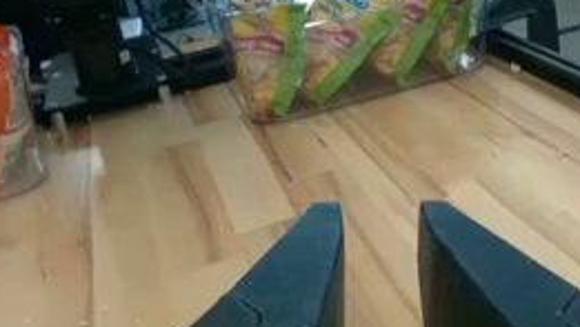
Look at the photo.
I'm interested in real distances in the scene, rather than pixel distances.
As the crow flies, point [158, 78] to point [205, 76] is 5.1cm.
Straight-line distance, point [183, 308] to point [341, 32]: 30.4cm.
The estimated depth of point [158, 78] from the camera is 75.5cm.
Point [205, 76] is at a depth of 77.5cm.
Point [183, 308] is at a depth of 41.9cm.
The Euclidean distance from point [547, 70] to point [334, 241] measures 58.1cm.
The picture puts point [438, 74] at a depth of 66.3cm.
